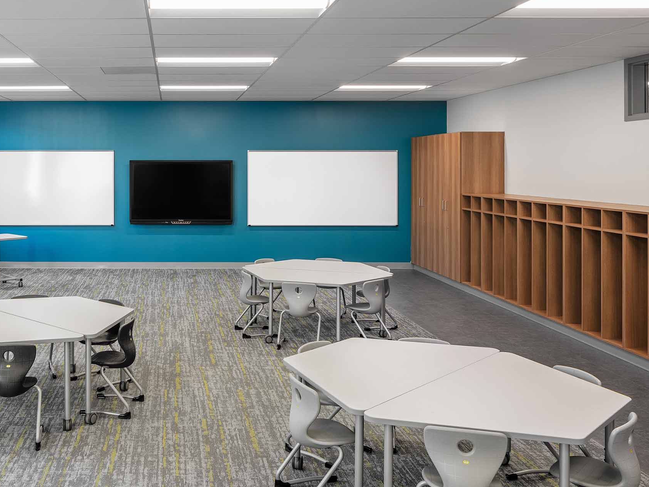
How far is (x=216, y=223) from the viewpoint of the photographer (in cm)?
1212

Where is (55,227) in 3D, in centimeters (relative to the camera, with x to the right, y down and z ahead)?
(-481, -30, 1179)

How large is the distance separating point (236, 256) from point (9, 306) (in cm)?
704

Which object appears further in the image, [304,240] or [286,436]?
[304,240]

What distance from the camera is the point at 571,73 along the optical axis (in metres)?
8.47

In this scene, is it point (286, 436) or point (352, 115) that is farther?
point (352, 115)

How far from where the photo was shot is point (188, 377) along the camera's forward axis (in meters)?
5.79

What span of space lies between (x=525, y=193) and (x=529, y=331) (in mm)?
2489

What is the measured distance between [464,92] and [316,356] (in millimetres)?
7663

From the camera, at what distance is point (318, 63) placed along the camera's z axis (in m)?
7.60

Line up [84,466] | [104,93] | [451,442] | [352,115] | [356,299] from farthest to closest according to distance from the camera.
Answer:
[352,115] > [104,93] > [356,299] > [84,466] > [451,442]

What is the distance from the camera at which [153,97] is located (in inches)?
437

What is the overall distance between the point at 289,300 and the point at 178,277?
4.87 m

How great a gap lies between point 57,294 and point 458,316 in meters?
5.38

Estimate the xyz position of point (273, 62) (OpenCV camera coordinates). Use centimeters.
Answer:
(-58, -200, 753)

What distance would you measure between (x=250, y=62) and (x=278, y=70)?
673 millimetres

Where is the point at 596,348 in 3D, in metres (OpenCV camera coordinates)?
(2.71, 1.06, 7.06)

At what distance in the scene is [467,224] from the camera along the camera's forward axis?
10.3 metres

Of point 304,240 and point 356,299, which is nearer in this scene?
point 356,299

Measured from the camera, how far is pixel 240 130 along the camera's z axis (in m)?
12.1

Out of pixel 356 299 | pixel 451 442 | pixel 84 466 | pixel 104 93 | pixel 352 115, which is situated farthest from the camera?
pixel 352 115

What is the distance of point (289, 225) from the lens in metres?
12.3

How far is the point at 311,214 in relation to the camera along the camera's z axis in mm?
12335
